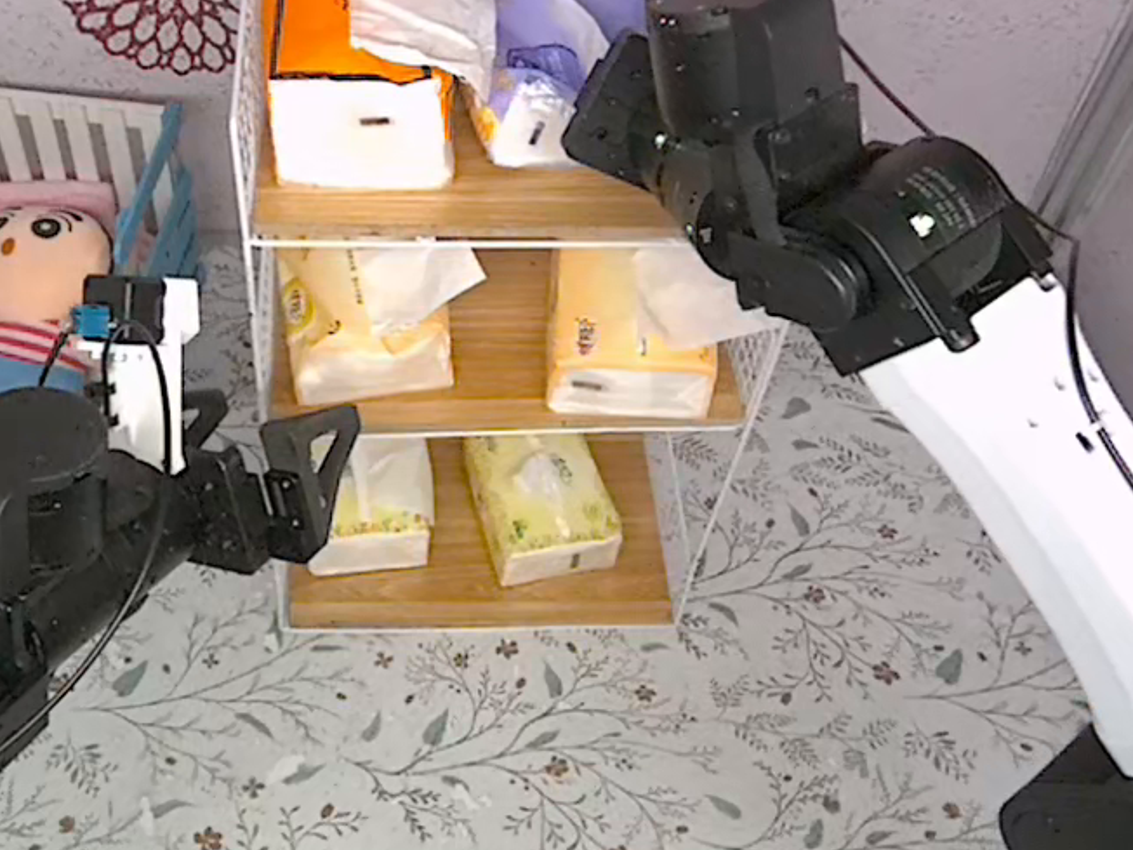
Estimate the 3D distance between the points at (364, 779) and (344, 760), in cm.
1.9
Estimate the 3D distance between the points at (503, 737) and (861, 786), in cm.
25.0
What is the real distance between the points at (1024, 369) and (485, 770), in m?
0.559
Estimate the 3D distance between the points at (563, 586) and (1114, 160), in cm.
66.8
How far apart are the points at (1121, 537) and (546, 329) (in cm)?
39.1
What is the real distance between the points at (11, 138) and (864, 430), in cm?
76.4
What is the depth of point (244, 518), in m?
0.597
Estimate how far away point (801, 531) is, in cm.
103.7
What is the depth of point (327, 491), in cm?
63.0
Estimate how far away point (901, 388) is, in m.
0.479
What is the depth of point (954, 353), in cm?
45.4
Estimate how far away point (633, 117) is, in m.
0.608
